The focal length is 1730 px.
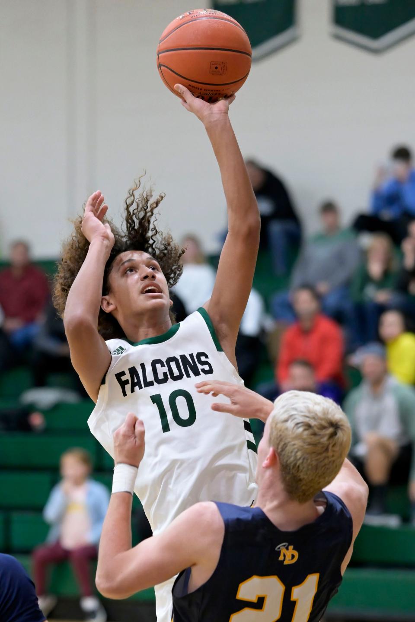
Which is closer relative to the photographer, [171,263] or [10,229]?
[171,263]

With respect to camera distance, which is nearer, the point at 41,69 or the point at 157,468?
the point at 157,468

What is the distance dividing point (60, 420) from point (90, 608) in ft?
12.7

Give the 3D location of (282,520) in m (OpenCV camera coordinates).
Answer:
(0.19, 0.53, 4.35)

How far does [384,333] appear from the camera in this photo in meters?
15.0

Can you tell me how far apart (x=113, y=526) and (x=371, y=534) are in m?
9.32

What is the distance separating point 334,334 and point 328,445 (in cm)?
1119

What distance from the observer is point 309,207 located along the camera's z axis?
20906 millimetres

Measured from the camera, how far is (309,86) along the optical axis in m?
21.0

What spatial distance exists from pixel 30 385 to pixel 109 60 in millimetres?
4940

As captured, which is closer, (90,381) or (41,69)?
(90,381)

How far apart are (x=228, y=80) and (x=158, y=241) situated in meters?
0.67

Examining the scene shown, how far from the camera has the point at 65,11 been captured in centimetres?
2250

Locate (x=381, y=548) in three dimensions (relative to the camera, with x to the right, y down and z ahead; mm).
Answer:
(1340, 1825, 13258)

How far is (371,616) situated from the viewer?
12.9m

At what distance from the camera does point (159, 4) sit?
21781 mm

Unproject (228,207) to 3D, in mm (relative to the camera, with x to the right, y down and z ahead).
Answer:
(69, -341, 5656)

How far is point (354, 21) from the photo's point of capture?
2059cm

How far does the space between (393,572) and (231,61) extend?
7.66 metres

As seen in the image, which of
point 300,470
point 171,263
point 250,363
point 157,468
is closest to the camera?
point 300,470

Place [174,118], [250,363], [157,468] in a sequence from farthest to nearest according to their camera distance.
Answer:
[174,118]
[250,363]
[157,468]

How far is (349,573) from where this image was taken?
12992mm

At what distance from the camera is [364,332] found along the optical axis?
1636 cm
